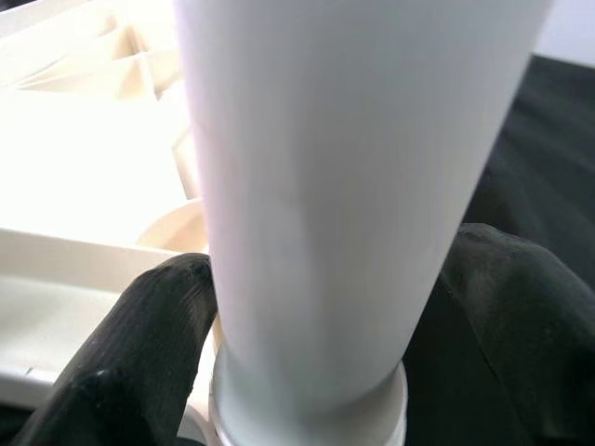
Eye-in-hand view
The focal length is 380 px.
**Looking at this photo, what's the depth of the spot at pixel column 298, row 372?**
0.067 m

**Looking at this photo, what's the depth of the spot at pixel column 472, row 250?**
0.080 m

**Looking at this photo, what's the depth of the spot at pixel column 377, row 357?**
0.069 m

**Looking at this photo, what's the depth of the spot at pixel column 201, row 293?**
0.076 m

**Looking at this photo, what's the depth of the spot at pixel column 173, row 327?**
0.066 m

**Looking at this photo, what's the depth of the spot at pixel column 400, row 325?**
0.068 m

